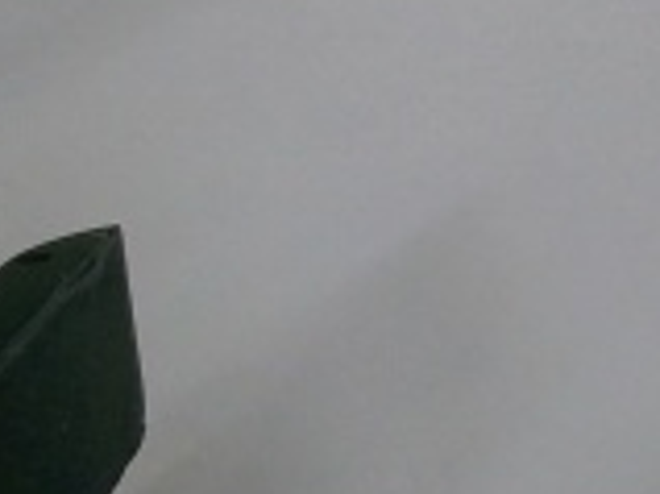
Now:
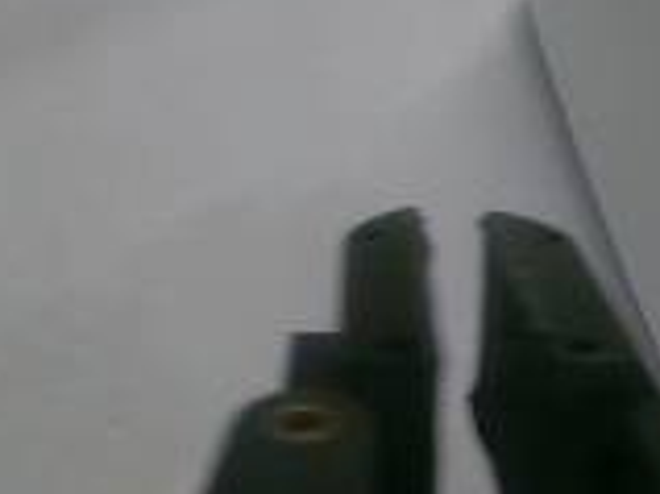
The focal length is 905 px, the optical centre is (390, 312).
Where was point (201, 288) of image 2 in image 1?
hidden
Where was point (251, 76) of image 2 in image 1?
[86, 142]
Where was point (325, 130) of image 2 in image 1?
[165, 194]
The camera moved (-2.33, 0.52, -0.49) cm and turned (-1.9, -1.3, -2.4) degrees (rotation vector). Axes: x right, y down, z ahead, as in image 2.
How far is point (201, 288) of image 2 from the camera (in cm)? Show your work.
Same point in image 1: hidden, so can't triangulate
Depth by eye ≈ 14.6 cm
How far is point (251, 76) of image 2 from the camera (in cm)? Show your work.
Same point in image 1: (86, 142)
Lens distortion: small
With the camera's turn undone = (86, 142) rotated by (1.9, 1.3, 2.4) degrees = (115, 100)
Shift in x = 115 − 251 = -136 px
Pixels from centre = 115 − 390 = -275 px
Depth = (focal length × move right − pixels from centre × move ahead) ÷ shift = (905 × (-2.33) − (-275) × (-0.49)) ÷ (-136) = (-2108.65 − 134.75) ÷ (-136) = -2243.4 ÷ (-136) = 16.5 cm
